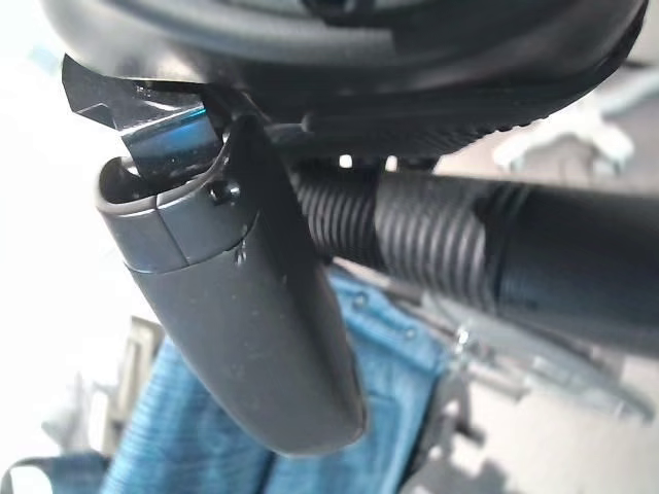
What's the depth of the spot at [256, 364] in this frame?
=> 0.067 m, roughly.
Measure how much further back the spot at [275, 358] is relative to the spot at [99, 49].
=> By about 0.023 m.
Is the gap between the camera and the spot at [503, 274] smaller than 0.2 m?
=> yes
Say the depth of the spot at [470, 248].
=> 0.071 m.
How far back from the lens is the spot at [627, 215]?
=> Looks like 0.062 m.
